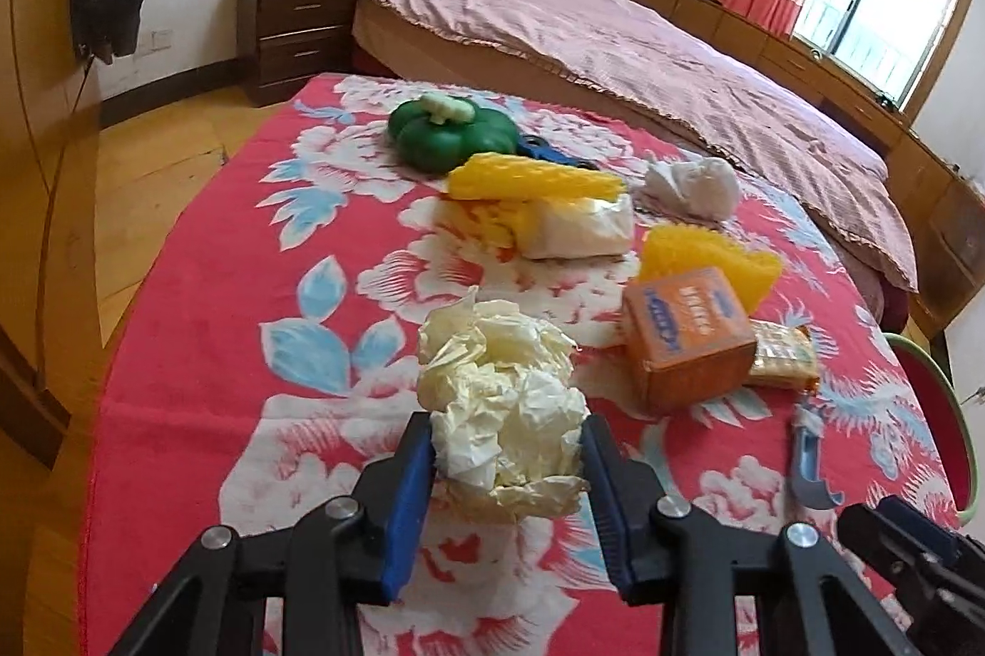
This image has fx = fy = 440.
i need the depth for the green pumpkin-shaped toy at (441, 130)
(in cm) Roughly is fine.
Maybe 27 cm.
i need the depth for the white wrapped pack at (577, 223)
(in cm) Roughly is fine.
Maybe 23 cm.
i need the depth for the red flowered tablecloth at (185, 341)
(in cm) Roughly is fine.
Maybe 15 cm.
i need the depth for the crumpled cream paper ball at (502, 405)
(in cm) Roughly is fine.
Maybe 11 cm.
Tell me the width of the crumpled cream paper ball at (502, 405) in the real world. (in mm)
My estimate is 42 mm.
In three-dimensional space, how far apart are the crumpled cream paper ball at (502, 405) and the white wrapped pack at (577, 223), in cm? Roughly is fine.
14 cm
